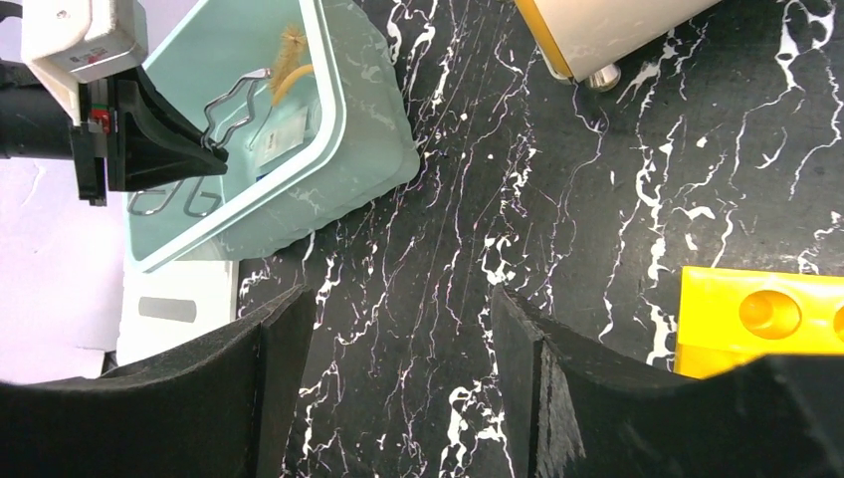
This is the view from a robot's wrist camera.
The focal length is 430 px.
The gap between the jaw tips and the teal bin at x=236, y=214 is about 0.234 metres.
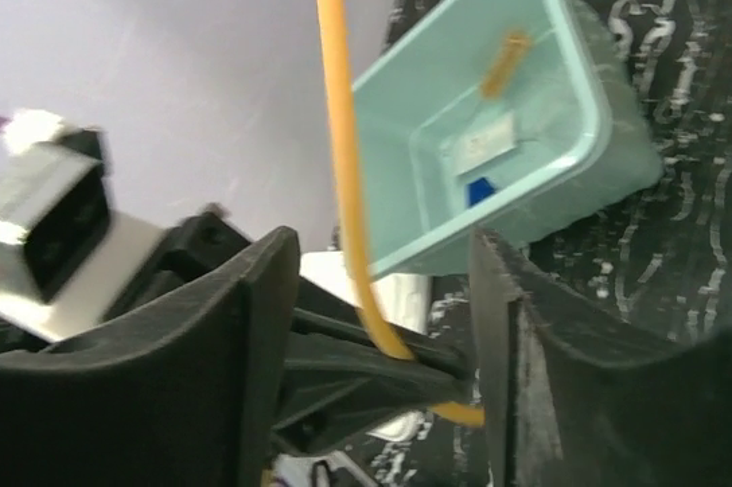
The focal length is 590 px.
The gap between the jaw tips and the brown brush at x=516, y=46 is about 0.440 metres.
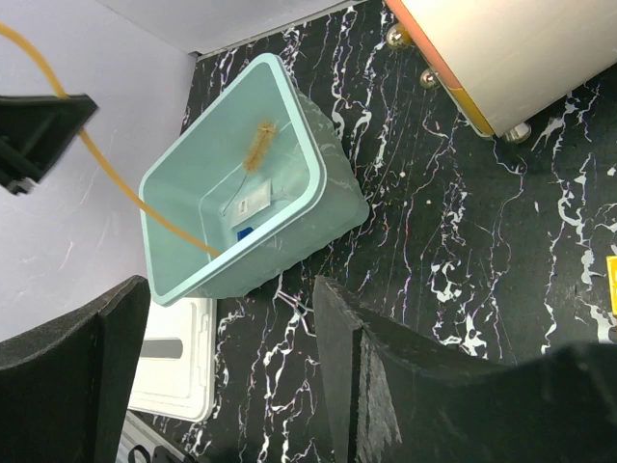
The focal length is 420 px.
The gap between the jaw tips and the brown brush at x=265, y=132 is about 0.446 metres.
